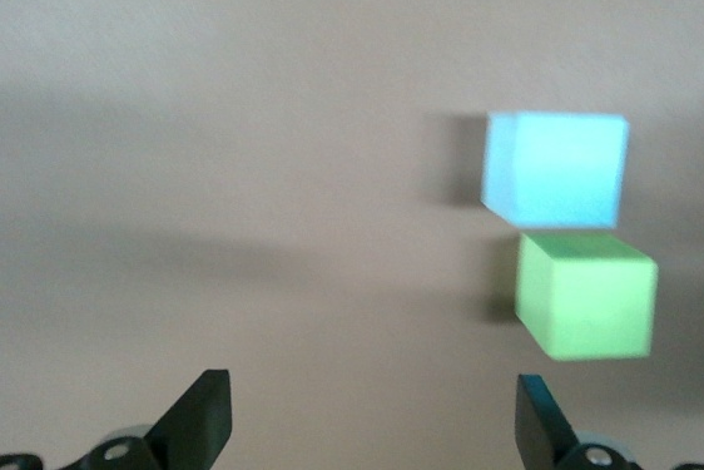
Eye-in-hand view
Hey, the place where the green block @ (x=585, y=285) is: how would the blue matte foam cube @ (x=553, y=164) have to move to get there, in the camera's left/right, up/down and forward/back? Right: 0.025 m; down: 0.066 m; forward: 0.020 m.
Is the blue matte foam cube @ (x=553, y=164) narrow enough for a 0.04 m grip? No.
